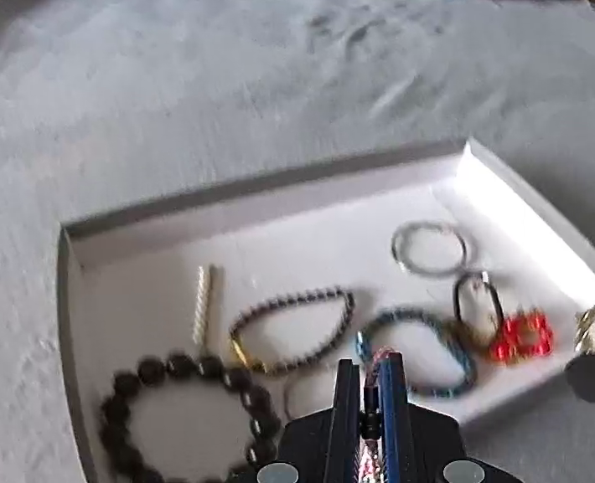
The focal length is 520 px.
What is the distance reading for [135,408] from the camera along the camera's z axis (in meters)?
0.23

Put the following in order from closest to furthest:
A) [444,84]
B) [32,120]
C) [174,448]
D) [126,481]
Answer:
[126,481] → [174,448] → [32,120] → [444,84]

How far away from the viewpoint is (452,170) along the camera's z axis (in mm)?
372

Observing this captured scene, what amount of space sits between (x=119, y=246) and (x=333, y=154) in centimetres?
19.2

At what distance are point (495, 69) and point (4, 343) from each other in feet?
1.91

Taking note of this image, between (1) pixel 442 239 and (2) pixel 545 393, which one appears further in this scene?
(1) pixel 442 239

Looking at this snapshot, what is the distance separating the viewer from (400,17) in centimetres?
70.7

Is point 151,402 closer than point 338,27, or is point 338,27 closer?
point 151,402

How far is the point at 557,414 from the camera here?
0.767 ft

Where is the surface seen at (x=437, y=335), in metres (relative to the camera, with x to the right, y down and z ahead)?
(0.076, 0.052, 0.272)

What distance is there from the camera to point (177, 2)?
0.73m

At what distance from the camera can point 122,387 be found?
23.2cm

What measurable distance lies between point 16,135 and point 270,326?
1.047 ft

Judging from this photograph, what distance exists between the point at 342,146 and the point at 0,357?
303mm

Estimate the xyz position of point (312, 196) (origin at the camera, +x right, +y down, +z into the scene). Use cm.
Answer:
(0.9, -3.0, 34.0)

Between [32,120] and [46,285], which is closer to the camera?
[46,285]

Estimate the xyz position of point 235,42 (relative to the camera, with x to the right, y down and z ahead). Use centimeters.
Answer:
(-7.9, -23.5, 57.9)

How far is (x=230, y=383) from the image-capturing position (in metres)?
0.24

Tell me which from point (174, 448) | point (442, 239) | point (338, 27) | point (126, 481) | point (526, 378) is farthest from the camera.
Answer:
point (338, 27)

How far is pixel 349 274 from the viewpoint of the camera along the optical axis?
307 mm

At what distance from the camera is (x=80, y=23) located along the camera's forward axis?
0.64 meters

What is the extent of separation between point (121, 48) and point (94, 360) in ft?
1.46

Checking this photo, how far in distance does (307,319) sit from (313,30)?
0.46 metres
